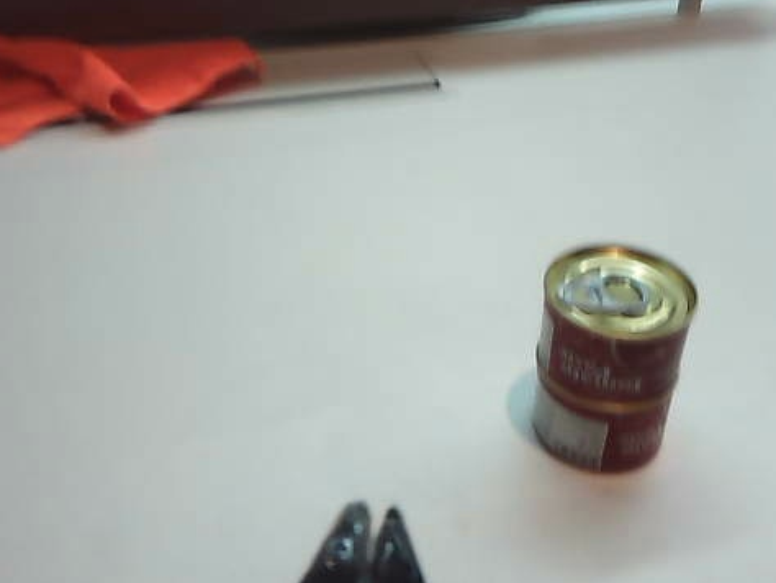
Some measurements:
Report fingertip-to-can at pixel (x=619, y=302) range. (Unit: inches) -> roughly 7.2 inches
